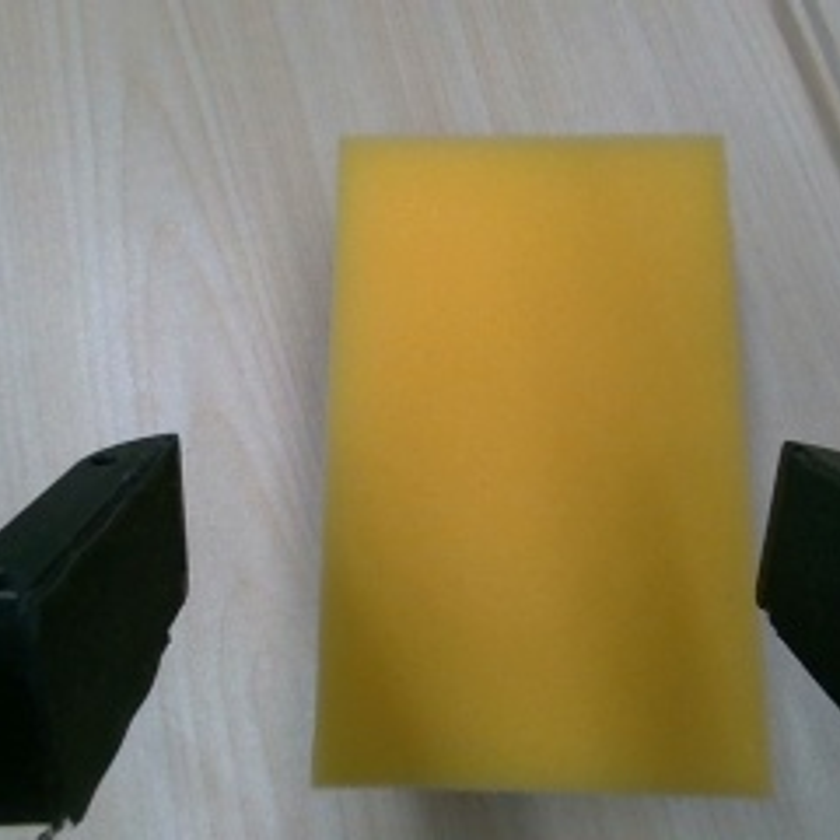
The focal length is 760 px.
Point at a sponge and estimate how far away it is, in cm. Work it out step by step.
Position in the image: (540, 624)
Edges: (540, 138), (540, 789)
Size in pixels = 789 - 138 = 651 px
Physical size ≈ 10.8 cm
Depth = focal length * physical size / size in pixels = 760 * 10.8 / 651 = 12.6 cm
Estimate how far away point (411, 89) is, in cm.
17.8
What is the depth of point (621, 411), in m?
0.124
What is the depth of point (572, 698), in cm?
11.6
